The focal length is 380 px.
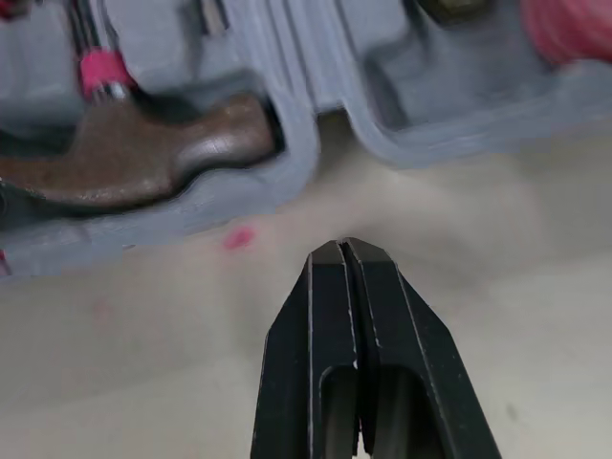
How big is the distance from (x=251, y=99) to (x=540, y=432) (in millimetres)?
115

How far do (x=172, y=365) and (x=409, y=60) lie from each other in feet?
0.34

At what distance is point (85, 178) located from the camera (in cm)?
8.9

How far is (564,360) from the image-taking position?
0.10 m

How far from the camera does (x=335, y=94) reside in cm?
8.8

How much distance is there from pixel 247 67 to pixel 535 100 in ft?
0.23

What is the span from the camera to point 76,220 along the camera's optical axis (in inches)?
3.50

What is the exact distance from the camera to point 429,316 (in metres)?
0.07

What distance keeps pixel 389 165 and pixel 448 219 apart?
26 millimetres

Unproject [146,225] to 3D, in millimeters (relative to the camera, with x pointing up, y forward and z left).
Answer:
(1, 89, 38)

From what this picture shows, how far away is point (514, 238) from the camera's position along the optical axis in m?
0.10

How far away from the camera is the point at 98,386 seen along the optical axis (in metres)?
0.10

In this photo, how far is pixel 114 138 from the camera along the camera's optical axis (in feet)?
0.30

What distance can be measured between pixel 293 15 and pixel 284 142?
3.1cm

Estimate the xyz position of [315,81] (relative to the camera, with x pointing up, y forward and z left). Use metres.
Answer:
(0.035, 0.088, -0.002)

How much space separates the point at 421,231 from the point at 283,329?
5.3 centimetres

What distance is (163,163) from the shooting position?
3.51 inches

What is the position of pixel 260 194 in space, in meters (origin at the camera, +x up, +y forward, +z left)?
(0.008, 0.088, 0.011)
